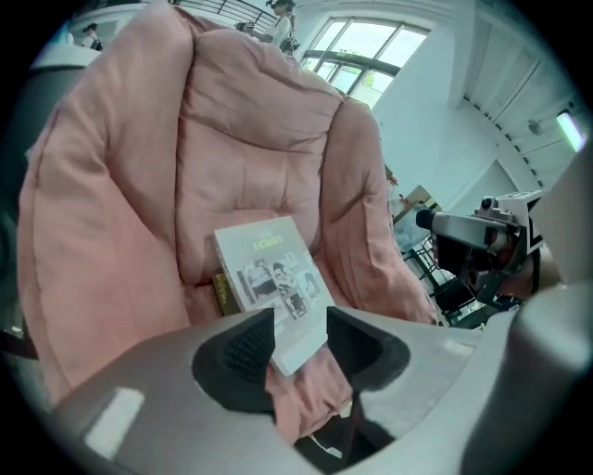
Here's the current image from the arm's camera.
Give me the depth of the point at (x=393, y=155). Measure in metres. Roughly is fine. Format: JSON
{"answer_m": 2.38}

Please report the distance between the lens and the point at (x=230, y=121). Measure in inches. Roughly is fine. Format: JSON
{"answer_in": 8}

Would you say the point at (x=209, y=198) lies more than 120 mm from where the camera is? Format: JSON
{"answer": true}

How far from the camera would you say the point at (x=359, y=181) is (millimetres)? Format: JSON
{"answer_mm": 352}

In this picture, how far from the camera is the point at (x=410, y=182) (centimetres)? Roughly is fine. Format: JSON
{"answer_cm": 226}

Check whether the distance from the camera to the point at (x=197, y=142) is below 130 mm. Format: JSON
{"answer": false}

